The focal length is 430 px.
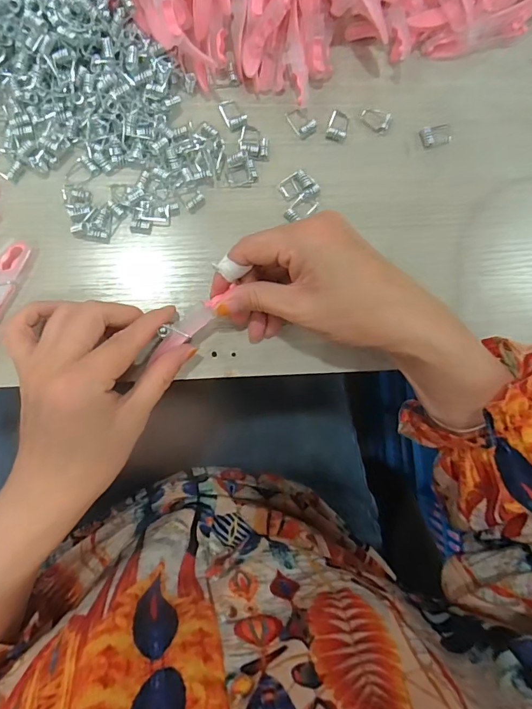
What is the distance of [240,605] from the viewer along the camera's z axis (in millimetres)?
256

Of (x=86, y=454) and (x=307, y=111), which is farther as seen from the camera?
(x=307, y=111)

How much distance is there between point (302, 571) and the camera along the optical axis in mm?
285

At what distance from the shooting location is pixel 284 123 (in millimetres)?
304

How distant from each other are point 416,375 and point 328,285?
8.4 cm

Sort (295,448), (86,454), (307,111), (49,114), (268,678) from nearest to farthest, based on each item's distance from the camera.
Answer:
(268,678) → (86,454) → (49,114) → (307,111) → (295,448)

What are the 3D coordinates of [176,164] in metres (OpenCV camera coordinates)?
(-0.064, -0.136, 0.285)

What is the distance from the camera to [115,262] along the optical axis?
284mm

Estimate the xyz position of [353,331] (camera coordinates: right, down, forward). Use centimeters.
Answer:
(4.7, -1.5, 24.5)

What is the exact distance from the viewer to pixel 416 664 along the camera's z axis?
0.232 metres

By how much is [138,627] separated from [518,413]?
23.8cm

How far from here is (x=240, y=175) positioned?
0.297 m

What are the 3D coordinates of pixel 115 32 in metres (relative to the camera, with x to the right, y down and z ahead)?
(-0.105, -0.226, 0.267)

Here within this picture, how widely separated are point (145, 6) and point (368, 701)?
408 millimetres

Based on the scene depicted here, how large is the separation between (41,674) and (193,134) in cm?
32.9

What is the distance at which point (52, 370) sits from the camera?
0.746 ft

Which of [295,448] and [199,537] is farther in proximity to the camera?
[295,448]

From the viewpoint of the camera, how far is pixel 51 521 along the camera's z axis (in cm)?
24.1

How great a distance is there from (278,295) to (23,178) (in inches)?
7.73

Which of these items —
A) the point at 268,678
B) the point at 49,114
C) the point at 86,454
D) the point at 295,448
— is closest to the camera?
the point at 268,678

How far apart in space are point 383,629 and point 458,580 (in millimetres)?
125

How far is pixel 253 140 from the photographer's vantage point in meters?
0.299

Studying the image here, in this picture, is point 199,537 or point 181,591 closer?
point 181,591
